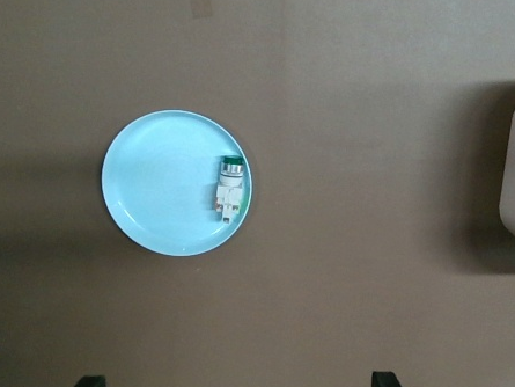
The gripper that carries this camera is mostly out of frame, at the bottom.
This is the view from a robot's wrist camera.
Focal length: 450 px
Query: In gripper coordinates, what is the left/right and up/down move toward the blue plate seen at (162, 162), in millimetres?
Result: Left by 125 millimetres, up by 91 millimetres
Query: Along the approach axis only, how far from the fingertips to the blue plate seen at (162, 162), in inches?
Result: 16.0 inches
